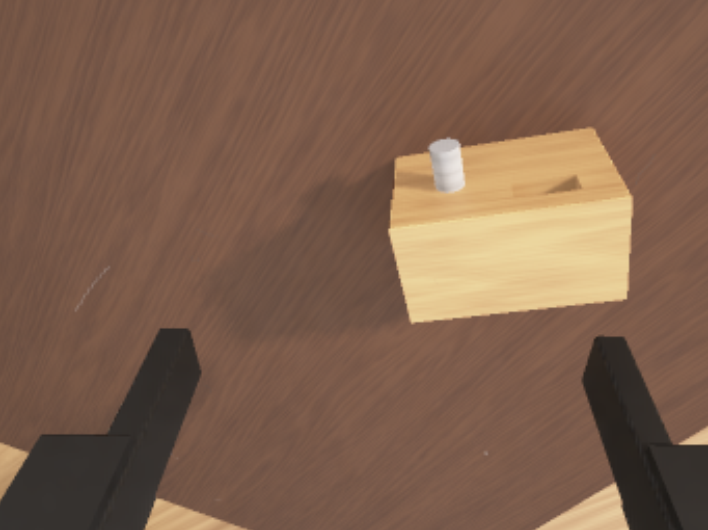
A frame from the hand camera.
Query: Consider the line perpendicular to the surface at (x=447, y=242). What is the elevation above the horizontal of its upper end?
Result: 90°.
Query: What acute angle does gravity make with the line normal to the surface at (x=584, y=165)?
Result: 90°.
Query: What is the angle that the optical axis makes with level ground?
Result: 51°.
